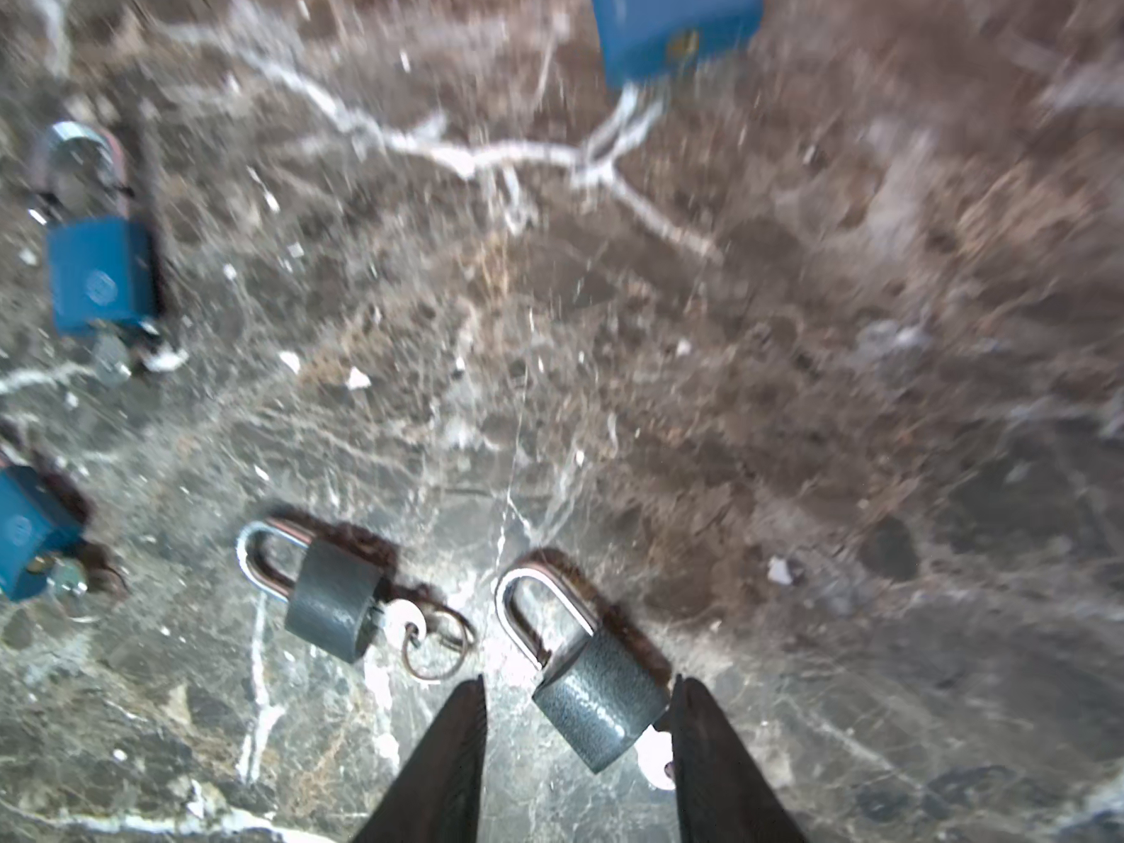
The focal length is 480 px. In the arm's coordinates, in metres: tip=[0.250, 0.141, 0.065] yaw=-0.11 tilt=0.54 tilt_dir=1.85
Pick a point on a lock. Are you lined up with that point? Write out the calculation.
Lock: pixel (601, 699)
Going straight down, the gripper lands at: (609, 610)
Offset right in the image: about -0.001 m
Offset up in the image: about -0.020 m
Image right, in the arm's axes = (cos(yaw), sin(yaw)) = (cos(-0.11), sin(-0.11)) = (0.994, -0.110)
Image up, in the arm's axes = (-sin(yaw), cos(yaw)) = (0.110, 0.994)
Move = offset right * image right + offset up * image up = -0.001 * (0.994, -0.110) + (-0.020) * (0.110, 0.994) = (-0.003, -0.020) m
Target = tip + move = (0.250, 0.141) + (-0.003, -0.020) = (0.247, 0.121) m
Distance to move = sqrt((-0.003)^2 + (-0.020)^2) = 0.02022 m
Lined up (within 0.02 m)? 0.02022 >= 0.02, so no
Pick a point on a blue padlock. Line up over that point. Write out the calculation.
Blue padlock: pixel (658, 30)
Going straight down, the gripper lands at: (609, 610)
Offset right in the image: about 0.017 m
Offset up in the image: about 0.155 m
Image right, in the arm's axes = (cos(yaw), sin(yaw)) = (cos(-0.11), sin(-0.11)) = (0.994, -0.110)
Image up, in the arm's axes = (-sin(yaw), cos(yaw)) = (0.110, 0.994)
Move = offset right * image right + offset up * image up = 0.017 * (0.994, -0.110) + 0.155 * (0.110, 0.994) = (0.034, 0.152) m
Target = tip + move = (0.250, 0.141) + (0.034, 0.152) = (0.284, 0.293) m
Distance to move = sqrt(0.034^2 + 0.152^2) = 0.156 m
Already lined up (within 0.02 m)? 0.156 >= 0.02, so no
